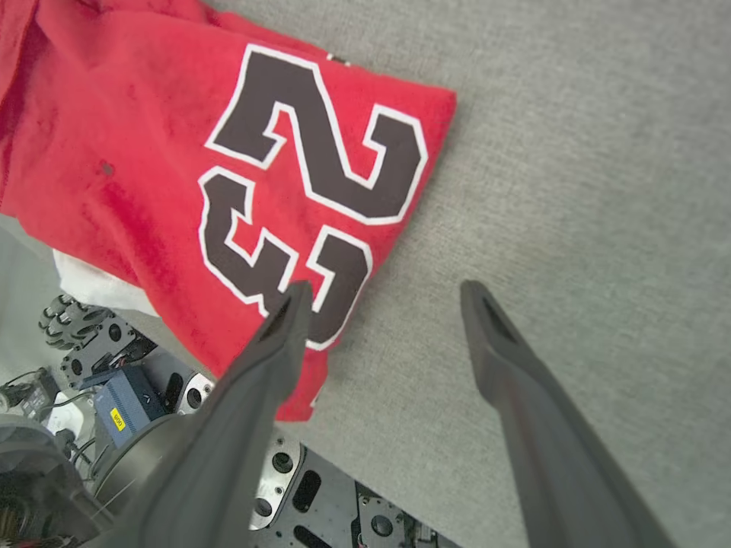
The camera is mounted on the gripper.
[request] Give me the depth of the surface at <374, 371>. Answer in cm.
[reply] Maybe 17.4 cm.
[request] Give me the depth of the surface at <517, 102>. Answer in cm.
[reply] Maybe 13.3 cm.
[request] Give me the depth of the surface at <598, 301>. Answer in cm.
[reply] Maybe 13.4 cm.
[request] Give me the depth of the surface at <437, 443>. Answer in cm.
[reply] Maybe 17.0 cm.
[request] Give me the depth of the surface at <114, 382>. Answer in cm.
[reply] Maybe 56.2 cm.
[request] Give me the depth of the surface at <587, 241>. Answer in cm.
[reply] Maybe 13.2 cm.
